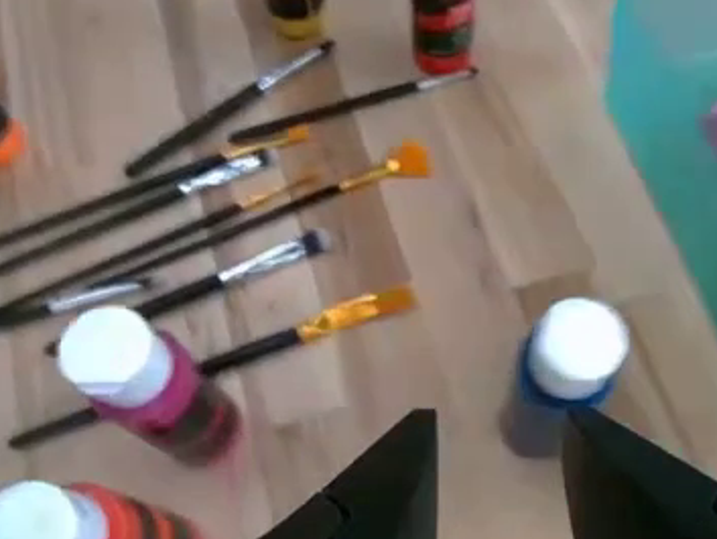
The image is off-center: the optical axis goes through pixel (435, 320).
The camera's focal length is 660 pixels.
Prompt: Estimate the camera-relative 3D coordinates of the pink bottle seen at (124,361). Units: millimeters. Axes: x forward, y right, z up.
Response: (193, -95, -13)

